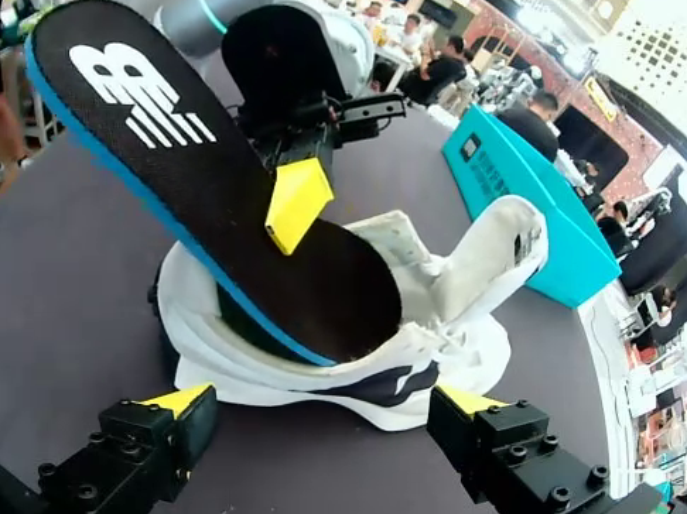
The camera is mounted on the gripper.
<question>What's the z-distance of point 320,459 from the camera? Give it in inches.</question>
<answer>6.8</answer>
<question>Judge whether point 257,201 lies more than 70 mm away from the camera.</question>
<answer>Yes.</answer>
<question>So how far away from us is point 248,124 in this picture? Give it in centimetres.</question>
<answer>18.2</answer>
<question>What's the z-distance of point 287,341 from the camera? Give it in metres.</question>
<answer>0.111</answer>
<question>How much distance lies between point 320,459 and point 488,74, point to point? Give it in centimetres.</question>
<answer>549.5</answer>
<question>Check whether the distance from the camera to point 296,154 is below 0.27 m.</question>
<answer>Yes.</answer>
